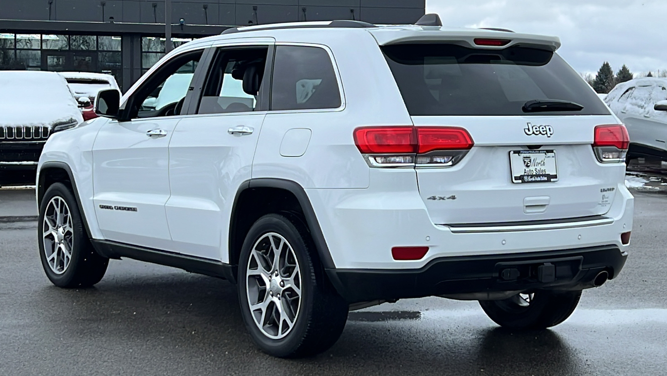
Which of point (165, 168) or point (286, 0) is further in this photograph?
point (286, 0)

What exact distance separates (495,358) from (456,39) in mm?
1771

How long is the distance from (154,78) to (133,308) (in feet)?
5.19

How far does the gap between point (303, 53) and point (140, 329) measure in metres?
2.01

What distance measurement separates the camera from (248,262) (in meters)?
5.17

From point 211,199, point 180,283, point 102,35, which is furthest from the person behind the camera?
point 102,35

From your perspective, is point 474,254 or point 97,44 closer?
point 474,254

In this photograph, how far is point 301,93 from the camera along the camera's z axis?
501 cm

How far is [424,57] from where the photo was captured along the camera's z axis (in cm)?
478

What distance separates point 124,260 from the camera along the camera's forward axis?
27.1 feet

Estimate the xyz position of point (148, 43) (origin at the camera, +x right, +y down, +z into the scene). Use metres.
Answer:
(-7.93, -6.17, 39.48)

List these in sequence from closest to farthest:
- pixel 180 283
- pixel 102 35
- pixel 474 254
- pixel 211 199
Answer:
pixel 474 254 → pixel 211 199 → pixel 180 283 → pixel 102 35

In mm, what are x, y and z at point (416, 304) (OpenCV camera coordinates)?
(589, 828, 6538)

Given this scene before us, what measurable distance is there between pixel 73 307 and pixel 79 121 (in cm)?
908

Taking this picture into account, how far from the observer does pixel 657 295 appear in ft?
22.9

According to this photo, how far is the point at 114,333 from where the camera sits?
562cm

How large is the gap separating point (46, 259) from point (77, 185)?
2.46ft

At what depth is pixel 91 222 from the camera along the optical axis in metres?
6.61

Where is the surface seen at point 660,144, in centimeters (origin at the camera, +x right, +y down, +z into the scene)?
(630, -84, 1765)

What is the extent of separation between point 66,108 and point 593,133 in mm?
11961

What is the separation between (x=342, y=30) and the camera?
4.95 m

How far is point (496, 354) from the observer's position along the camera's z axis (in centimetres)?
521
